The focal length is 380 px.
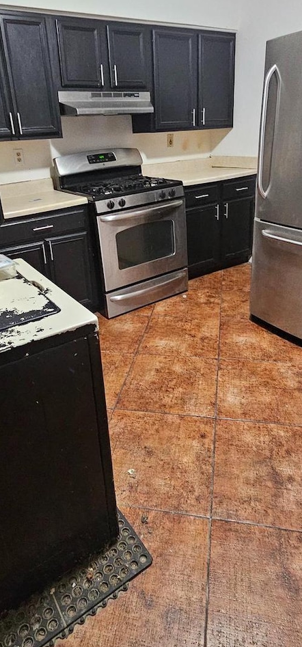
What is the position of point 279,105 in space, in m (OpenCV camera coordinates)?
(0.72, -1.22, 1.98)

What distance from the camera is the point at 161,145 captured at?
3.42 meters

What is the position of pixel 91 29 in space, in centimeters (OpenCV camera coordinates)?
(-42, -209, 243)

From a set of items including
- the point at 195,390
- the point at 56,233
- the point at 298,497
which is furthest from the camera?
the point at 56,233

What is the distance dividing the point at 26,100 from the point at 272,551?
9.00 ft

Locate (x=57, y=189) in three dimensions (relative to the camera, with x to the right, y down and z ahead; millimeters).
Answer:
(-744, -1077, 2918)

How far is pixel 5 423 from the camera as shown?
38.5 inches

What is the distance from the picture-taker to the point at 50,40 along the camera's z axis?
2.32 meters

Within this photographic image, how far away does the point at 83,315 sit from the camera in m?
1.03

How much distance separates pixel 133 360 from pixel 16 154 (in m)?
1.76

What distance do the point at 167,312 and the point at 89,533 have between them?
1839 mm

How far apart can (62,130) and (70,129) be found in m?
0.07

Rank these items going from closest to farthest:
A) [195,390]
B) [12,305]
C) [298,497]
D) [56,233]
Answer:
1. [12,305]
2. [298,497]
3. [195,390]
4. [56,233]

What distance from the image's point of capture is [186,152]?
12.0 ft

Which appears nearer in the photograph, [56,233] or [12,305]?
[12,305]

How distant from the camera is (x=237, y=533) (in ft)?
4.76

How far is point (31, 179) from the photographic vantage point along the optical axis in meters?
2.84

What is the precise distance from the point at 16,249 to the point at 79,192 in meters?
0.67

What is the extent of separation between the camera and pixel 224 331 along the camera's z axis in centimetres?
267

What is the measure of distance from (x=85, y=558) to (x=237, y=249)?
2.92 metres

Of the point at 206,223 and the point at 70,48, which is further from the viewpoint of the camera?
the point at 206,223

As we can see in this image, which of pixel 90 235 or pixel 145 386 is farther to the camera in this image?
pixel 90 235

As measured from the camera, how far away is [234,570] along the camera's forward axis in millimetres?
1346
